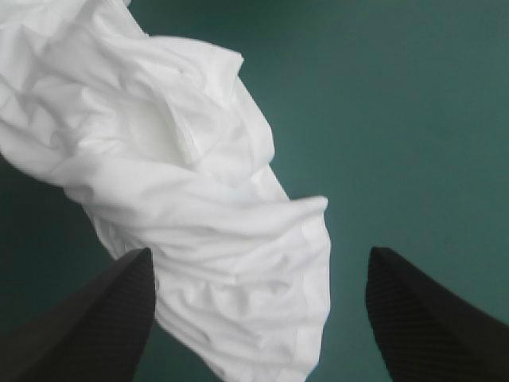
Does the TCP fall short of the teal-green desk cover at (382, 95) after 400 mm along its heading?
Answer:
no
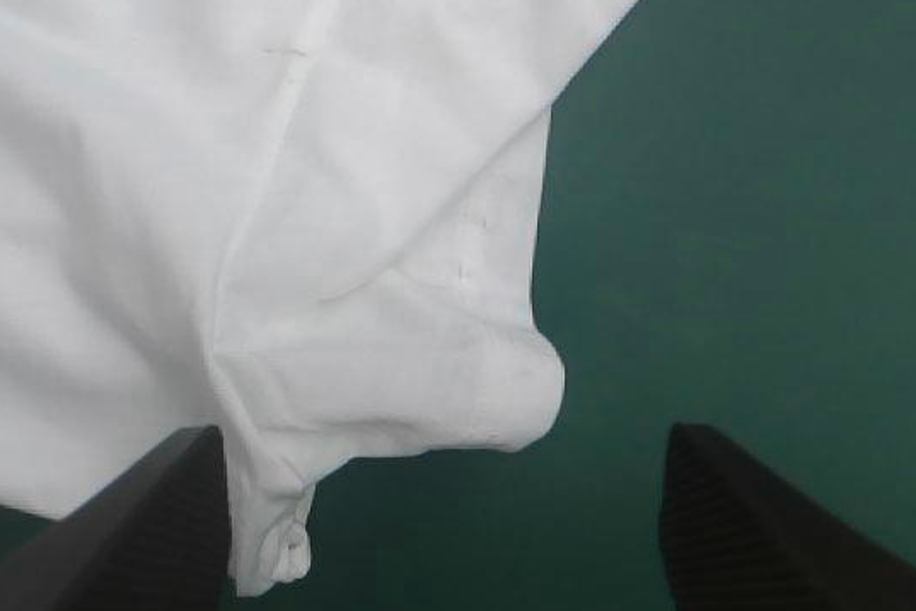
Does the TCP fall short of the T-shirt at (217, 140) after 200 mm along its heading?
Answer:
no
